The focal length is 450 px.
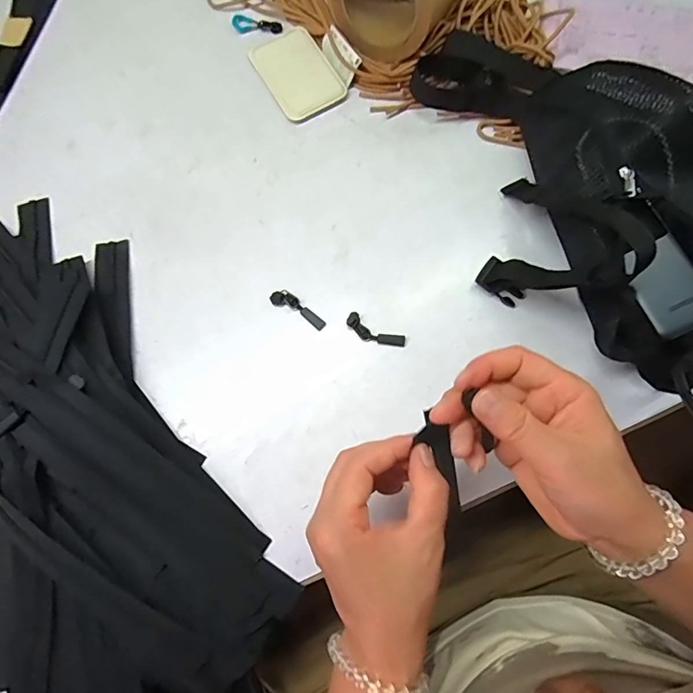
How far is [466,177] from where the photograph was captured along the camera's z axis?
42.8 cm

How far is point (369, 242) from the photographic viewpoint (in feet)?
1.36

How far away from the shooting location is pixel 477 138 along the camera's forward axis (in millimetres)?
438

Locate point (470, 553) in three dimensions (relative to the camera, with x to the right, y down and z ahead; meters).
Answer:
(0.123, 0.206, 0.445)

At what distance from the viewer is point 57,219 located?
43.4 cm

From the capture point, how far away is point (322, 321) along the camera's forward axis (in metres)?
0.40

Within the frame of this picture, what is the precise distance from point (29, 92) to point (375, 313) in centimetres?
43.9

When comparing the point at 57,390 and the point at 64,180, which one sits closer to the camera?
the point at 57,390

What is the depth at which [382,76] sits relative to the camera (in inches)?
17.43

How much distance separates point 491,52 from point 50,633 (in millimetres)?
615

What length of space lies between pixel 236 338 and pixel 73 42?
39.1 cm

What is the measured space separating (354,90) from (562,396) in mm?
369

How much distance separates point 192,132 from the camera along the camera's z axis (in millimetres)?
449

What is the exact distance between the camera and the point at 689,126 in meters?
0.38

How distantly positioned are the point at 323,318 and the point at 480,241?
0.16 meters

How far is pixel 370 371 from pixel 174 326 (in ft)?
0.59

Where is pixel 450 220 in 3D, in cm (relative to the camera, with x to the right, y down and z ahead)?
(9.8, -11.9, 42.1)

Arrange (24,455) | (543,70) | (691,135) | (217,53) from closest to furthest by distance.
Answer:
(24,455), (691,135), (543,70), (217,53)

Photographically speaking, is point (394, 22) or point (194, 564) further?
point (394, 22)

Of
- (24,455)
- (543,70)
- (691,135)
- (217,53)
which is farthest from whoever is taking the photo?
(217,53)

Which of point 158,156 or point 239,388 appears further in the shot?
point 158,156

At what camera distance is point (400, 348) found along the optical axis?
1.273 ft

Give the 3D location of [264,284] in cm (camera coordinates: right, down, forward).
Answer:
(-7.4, -5.7, 40.5)
